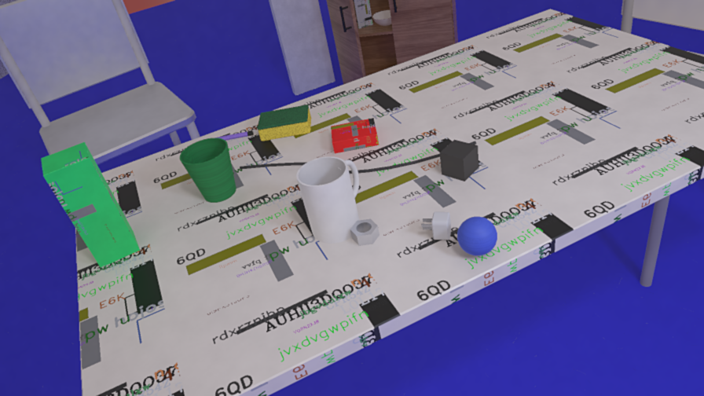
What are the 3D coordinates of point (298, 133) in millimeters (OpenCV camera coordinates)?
(-115, -140, 1180)

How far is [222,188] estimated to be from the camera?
1.015 metres

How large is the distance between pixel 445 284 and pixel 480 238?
0.080 m

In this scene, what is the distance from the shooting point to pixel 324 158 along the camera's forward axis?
34.33 inches

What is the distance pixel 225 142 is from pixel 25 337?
1.198 m

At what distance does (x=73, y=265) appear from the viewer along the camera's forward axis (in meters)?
1.981

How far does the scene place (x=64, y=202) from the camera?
33.58 inches

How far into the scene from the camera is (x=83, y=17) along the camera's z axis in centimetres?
180.0

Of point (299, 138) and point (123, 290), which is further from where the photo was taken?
point (299, 138)

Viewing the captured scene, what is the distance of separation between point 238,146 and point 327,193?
1.448 feet

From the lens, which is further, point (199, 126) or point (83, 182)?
point (199, 126)

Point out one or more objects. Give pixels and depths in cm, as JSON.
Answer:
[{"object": "nut", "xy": [364, 232], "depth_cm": 88.5}, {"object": "box", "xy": [354, 135], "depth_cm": 108.7}, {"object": "sponge", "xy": [284, 122], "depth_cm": 116.7}]

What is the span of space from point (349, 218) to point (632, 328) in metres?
0.907

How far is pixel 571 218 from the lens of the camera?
825 millimetres

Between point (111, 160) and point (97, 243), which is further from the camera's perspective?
point (111, 160)

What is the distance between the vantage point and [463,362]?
1.367m

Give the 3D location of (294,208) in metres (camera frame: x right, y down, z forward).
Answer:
(-0.103, 0.019, 0.971)

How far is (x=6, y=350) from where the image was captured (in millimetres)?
1692
